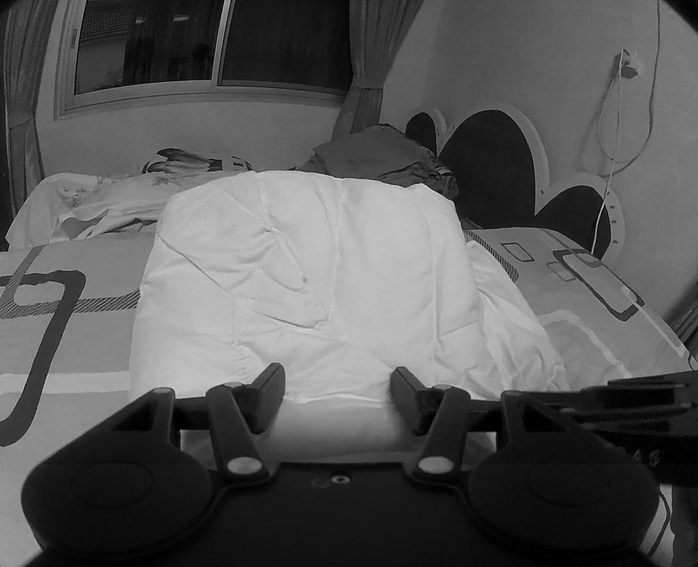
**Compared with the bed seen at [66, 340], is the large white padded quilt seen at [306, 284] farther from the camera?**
No

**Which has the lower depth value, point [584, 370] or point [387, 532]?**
Point [387, 532]

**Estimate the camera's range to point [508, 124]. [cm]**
112.8 cm

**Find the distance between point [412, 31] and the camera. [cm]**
142.1 cm

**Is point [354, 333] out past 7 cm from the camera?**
Yes

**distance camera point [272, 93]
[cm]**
145.2 cm

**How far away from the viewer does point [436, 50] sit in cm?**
149.7 cm

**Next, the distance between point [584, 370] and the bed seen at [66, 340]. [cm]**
61.9 cm

